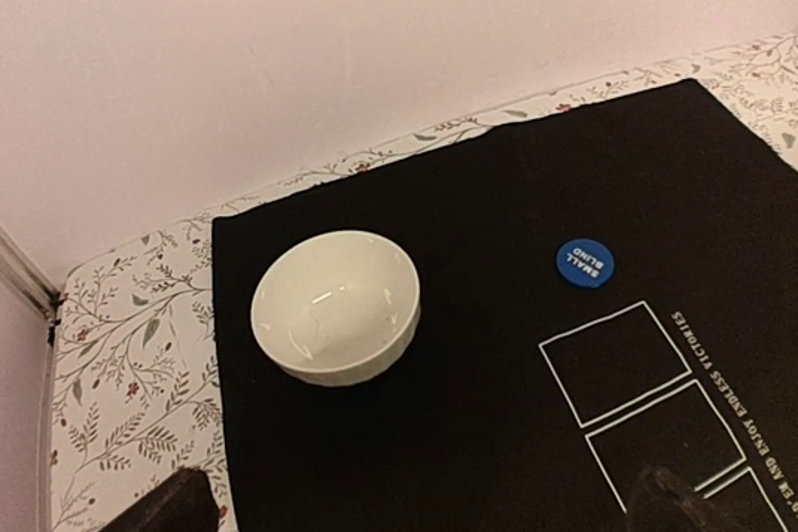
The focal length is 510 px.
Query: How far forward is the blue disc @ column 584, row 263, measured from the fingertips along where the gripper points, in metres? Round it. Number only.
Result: 0.29
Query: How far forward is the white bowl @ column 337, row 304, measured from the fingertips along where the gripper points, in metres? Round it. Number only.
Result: 0.26
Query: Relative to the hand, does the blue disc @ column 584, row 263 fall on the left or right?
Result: right
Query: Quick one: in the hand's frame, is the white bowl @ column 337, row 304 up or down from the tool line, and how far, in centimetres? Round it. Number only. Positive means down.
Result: 12
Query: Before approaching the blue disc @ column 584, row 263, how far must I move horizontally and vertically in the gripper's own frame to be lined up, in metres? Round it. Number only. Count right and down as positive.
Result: (0.13, 0.10)
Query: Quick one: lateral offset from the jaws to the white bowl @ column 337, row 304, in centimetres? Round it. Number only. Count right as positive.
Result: -6
